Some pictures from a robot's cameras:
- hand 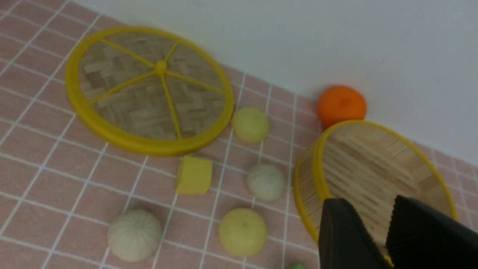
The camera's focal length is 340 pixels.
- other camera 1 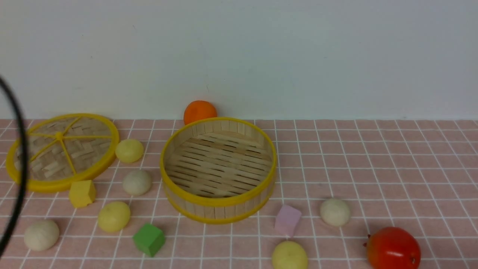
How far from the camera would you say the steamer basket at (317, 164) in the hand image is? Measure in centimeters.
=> about 43.3 centimetres
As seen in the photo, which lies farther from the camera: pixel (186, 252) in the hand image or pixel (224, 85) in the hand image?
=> pixel (224, 85) in the hand image
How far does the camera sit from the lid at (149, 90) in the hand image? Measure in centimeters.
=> about 44.5 centimetres
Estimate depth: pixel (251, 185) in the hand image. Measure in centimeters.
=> about 44.4 centimetres
